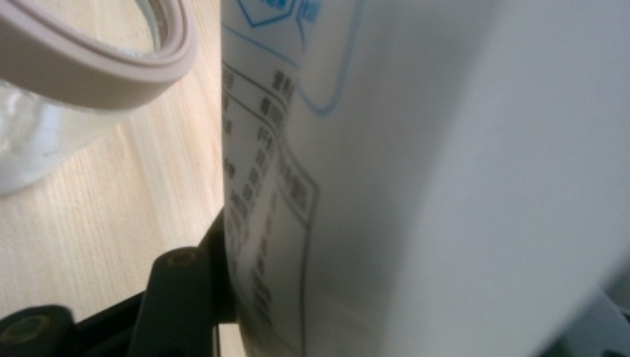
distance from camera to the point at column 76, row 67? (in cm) 6.5 cm.
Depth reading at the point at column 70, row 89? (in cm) 6.9 cm.
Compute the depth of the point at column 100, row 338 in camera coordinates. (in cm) 6.9 cm.
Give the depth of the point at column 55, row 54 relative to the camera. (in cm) 6.1 cm.
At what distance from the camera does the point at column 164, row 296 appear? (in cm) 6.6 cm.
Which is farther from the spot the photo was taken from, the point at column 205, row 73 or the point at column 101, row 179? The point at column 205, row 73.
